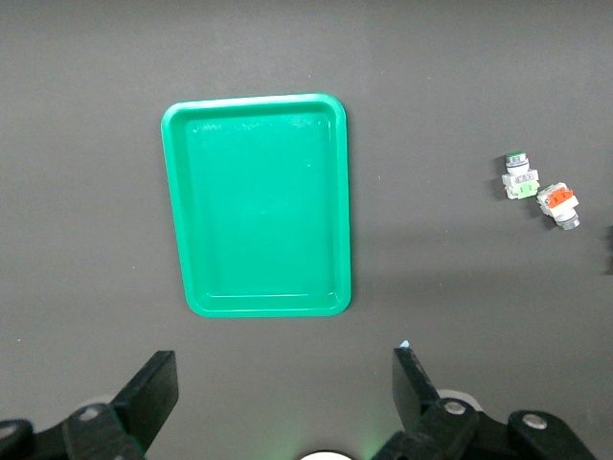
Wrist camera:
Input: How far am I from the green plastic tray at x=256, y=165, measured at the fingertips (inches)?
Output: 17.1
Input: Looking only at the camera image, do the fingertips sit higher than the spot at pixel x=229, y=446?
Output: yes
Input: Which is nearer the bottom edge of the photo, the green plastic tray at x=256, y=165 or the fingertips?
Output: the fingertips
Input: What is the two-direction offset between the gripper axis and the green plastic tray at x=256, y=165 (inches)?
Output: 2.8 to the left, then 5.1 up
